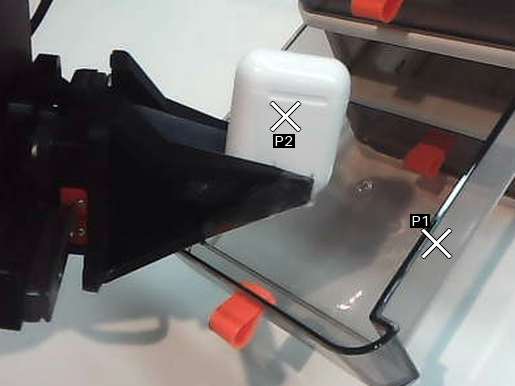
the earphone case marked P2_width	1.6 inches
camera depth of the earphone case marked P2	8.4 inches
